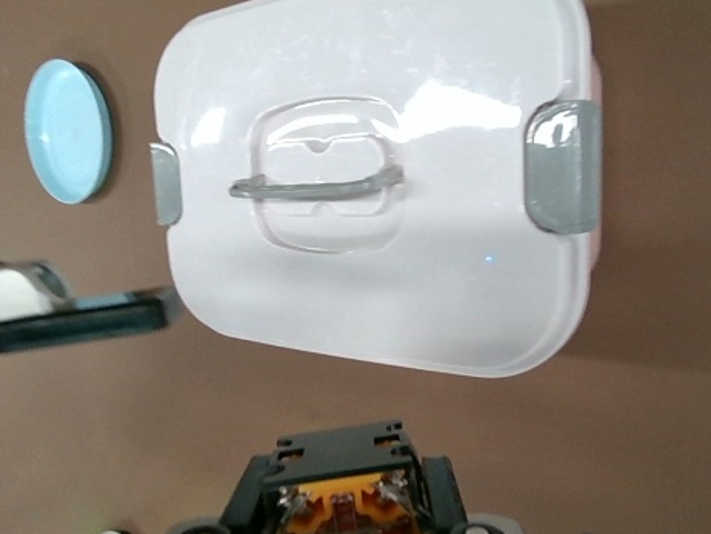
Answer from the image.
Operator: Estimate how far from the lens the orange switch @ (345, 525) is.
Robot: 132 millimeters
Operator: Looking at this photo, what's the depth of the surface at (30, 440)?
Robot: 1052 millimeters
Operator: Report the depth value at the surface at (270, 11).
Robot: 388 millimeters
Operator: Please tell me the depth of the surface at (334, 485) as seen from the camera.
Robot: 133 millimeters
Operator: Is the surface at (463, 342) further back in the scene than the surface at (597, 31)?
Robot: no
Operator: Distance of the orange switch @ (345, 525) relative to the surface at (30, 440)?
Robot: 1103 millimeters
